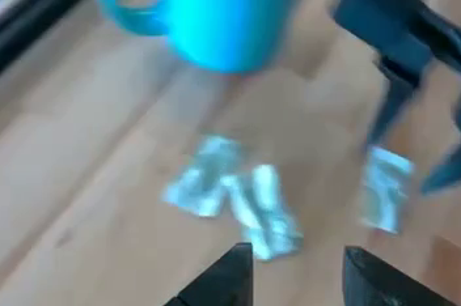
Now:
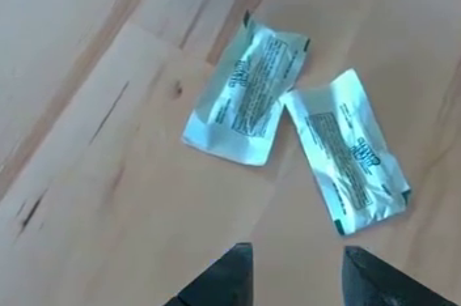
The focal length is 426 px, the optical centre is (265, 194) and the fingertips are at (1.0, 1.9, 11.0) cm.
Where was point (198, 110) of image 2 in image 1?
[174, 181]
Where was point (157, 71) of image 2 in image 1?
[149, 157]
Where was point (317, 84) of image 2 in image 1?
[246, 171]
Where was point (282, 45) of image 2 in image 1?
[228, 147]
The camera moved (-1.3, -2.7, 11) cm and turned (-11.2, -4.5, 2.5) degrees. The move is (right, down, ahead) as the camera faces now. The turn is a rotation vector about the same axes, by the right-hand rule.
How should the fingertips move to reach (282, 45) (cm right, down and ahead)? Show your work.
Same point in image 1: (228, 147)
Lens distortion: small
With the camera's turn undone = (228, 147) rotated by (11.2, 4.5, -2.5) degrees = (257, 61)
Parallax in x = 257 − 282 = -25 px
Pixels from centre = 257 − 265 = -8 px
Depth = (focal length × move right − pixels from centre × move ahead) / parallax = (426 × (-1.3) − (-8) × 11) / (-25) = (-553.8 − (-88)) / (-25) = -465.8 / (-25) = 18.6 cm
Right of the camera = (x − centre x) × depth / focal length = (282 − 265) × 18.6 / 426 = 0.7 cm
Down from the camera = (y − centre y) × depth / focal length = (45 − 194) × 18.6 / 426 = -6.5 cm
Offset = (right, down, depth) − fingertips = (0.7, -6.5, 18.6) − (1.0, 1.9, 11.0) = (-0.3, -8.4, 7.6) cm
Would closing now pinch that exact spot? no
